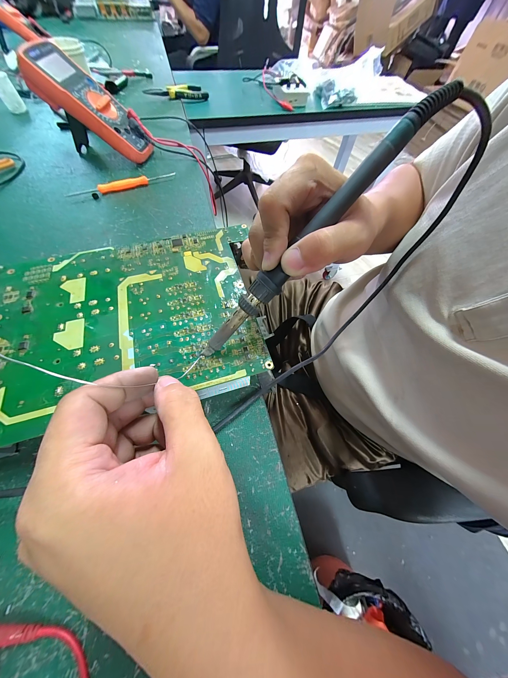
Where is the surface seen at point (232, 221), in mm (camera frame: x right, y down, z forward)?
(-156, -853, 1560)

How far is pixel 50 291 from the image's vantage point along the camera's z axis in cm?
22.1

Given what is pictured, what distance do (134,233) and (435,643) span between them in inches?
51.19

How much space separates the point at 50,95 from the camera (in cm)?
32.3

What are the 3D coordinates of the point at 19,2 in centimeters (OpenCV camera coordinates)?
(-93.6, -134.3, 85.5)

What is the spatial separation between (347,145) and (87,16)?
118.3cm

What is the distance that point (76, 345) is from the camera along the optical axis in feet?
0.635

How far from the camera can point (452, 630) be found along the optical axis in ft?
2.140

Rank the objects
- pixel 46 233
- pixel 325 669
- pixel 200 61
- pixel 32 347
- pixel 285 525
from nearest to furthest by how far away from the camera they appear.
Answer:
pixel 325 669, pixel 285 525, pixel 32 347, pixel 46 233, pixel 200 61

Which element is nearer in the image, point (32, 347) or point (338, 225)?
point (338, 225)

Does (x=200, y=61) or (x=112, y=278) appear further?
(x=200, y=61)

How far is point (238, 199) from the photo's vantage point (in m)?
1.561

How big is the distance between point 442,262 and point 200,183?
38.8cm

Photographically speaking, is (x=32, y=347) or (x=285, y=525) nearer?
(x=285, y=525)

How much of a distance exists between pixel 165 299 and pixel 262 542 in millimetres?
226

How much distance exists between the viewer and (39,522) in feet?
0.230

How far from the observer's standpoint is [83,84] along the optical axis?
1.108ft

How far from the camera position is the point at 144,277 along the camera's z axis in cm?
23.3

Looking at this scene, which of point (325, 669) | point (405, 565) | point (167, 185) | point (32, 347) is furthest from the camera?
point (405, 565)

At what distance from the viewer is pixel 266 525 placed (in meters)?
0.168

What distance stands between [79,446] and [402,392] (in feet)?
0.950

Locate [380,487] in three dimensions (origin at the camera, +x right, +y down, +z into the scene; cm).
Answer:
(16.7, 19.5, 28.2)

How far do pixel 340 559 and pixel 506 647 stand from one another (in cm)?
49.6
